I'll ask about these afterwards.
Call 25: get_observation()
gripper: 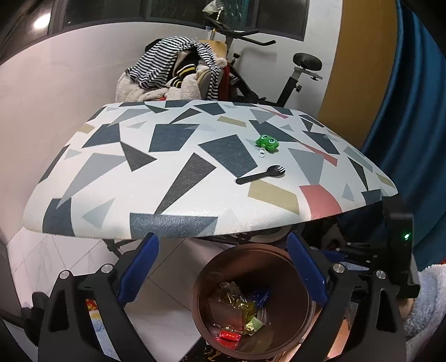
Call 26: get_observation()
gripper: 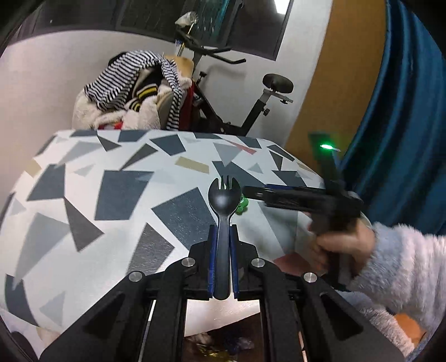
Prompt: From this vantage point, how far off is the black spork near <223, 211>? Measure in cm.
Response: 13.8 centimetres

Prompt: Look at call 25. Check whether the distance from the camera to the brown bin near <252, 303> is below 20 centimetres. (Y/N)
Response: N

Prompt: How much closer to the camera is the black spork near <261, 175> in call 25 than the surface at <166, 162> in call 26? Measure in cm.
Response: 10.8 centimetres

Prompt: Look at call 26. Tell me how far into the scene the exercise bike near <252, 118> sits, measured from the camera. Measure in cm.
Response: 106.7 centimetres

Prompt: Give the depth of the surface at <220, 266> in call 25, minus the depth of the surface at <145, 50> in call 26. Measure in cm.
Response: -29.0 centimetres

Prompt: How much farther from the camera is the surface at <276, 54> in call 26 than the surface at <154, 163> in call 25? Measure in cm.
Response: 72.4 centimetres

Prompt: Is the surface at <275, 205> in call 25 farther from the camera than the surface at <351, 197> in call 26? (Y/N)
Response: Y

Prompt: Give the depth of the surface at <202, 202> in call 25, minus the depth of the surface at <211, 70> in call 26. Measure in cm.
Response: -100.1 centimetres

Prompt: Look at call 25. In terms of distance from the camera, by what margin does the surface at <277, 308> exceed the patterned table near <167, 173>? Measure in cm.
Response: 10.1 centimetres

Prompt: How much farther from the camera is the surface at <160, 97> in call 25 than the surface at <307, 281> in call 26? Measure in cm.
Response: 72.4 centimetres

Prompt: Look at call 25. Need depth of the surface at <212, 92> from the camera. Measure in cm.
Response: 81.3 centimetres

